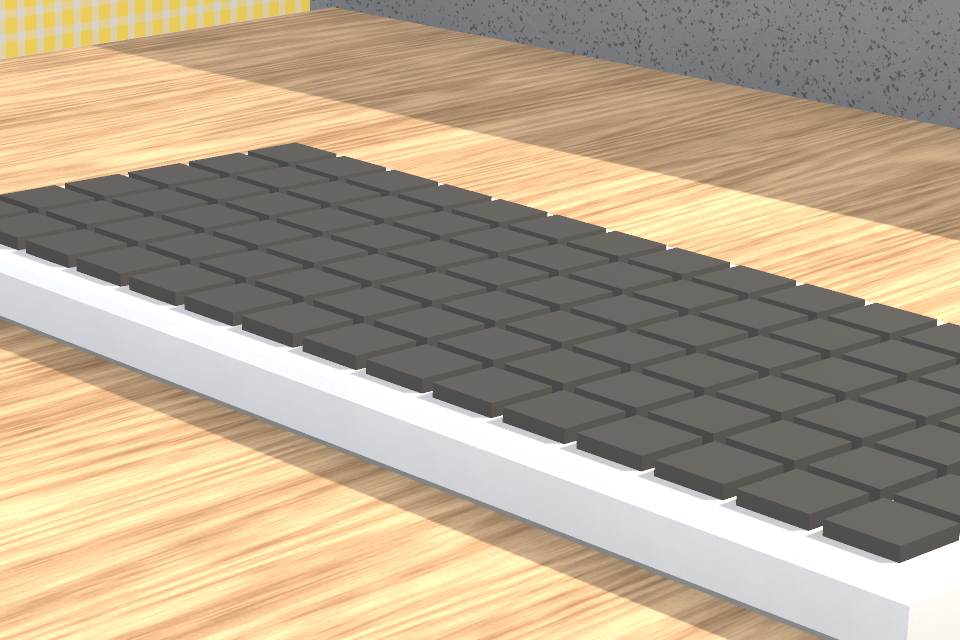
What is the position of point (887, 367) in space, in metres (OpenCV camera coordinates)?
(0.080, 0.009, 0.537)

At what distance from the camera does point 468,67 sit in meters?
0.90

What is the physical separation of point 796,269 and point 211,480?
0.21 m

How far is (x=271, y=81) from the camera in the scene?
0.87 m

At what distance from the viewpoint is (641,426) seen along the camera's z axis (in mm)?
498

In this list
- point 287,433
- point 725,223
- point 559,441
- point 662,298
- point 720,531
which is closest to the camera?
point 720,531

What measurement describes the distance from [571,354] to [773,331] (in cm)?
4.6

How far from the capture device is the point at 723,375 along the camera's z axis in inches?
20.83

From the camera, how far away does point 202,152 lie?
77.2 centimetres

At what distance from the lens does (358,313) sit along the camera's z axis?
56.3cm

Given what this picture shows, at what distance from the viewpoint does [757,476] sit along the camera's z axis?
47.6 cm

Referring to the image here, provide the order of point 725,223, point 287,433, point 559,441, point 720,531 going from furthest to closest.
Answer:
1. point 725,223
2. point 287,433
3. point 559,441
4. point 720,531

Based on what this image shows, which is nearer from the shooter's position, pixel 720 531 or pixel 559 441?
pixel 720 531

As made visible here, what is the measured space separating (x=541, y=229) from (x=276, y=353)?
0.351ft

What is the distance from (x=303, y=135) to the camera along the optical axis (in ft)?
2.61

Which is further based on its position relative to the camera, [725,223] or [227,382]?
[725,223]

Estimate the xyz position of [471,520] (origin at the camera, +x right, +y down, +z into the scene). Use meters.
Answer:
(-0.002, 0.036, 0.497)

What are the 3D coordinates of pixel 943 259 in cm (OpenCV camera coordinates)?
(11.5, -1.5, 68.2)

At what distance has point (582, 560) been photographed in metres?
0.48

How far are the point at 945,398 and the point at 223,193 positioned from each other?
0.21 metres

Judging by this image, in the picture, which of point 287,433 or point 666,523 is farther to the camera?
point 287,433

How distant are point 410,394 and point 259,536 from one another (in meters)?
0.05

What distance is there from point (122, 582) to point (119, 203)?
19.8 centimetres
